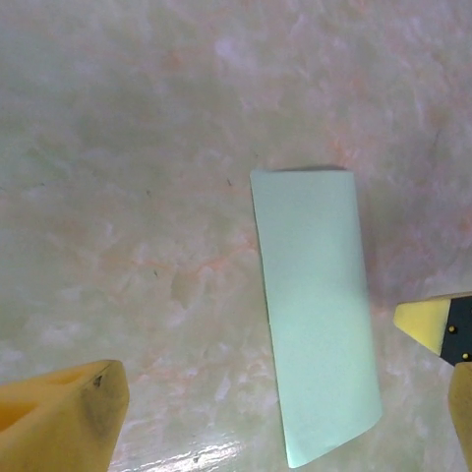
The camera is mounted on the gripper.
farther from lens, the paper or the marble: the paper
the paper actual length: 0.204 metres
